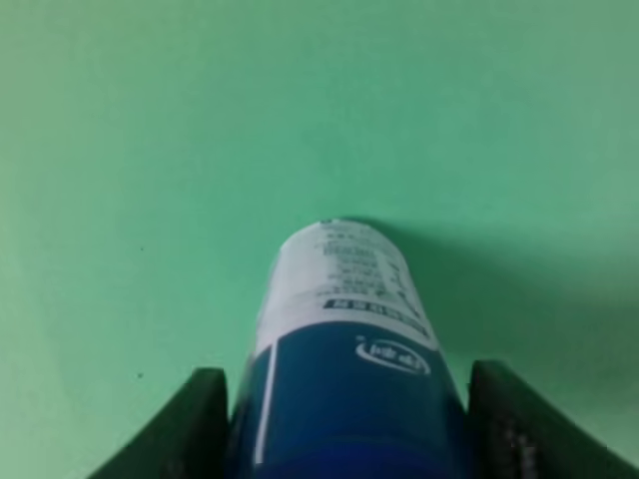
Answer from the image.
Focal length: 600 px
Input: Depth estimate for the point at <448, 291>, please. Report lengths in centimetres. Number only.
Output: 21.8
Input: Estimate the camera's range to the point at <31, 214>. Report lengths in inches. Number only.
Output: 8.8
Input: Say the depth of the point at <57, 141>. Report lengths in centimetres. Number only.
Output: 21.7
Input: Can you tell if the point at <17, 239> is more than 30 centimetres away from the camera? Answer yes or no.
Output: No.
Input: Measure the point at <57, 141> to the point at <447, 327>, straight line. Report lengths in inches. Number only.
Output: 6.1
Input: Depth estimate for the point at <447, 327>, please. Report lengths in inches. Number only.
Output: 8.7
